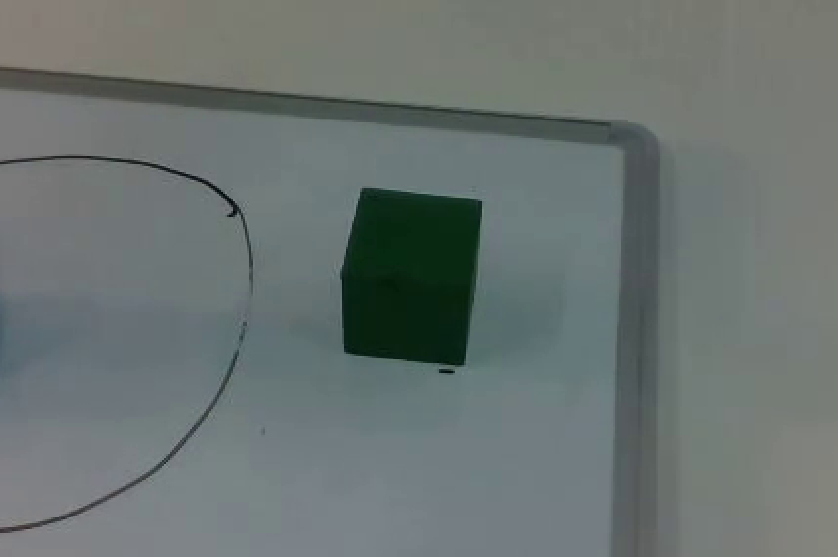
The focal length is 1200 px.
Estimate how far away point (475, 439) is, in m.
0.457
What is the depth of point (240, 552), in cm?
42.3
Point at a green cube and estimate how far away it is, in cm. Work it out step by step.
Pixel: (410, 267)
Endpoints: (399, 359), (418, 194)
Size in the image = sqrt((418 - 399)^2 + (359 - 194)^2) = 166 px
True size ≈ 6.6 cm
Distance = focal length * true size / size in the image = 1200 * 6.6 / 166 = 47.7 cm
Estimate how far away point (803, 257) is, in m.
0.526
